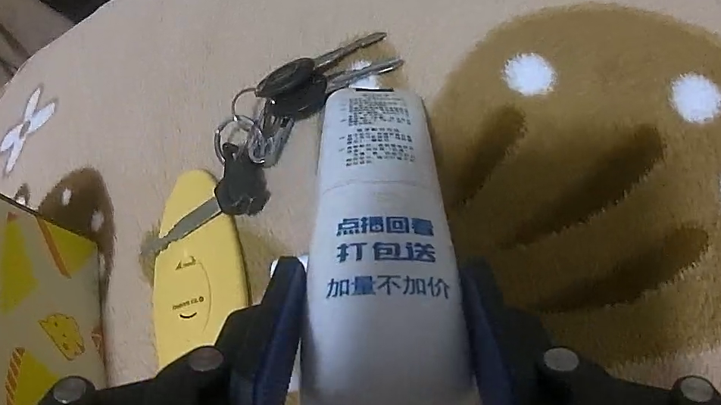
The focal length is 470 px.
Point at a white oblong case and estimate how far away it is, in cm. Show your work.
Position in the image: (380, 247)
Edge pixels: (305, 264), (455, 257)
Size in the image = sqrt((455 - 305)**2 + (264 - 257)**2) = 150 px
Physical size ~ 3.6 cm
Depth = focal length * physical size / size in the image = 470 * 3.6 / 150 = 11.3 cm
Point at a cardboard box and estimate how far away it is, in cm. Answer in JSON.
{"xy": [5, 331], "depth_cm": 14.7}
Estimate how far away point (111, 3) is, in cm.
39.3
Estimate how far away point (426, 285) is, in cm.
10.2
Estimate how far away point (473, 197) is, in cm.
17.5
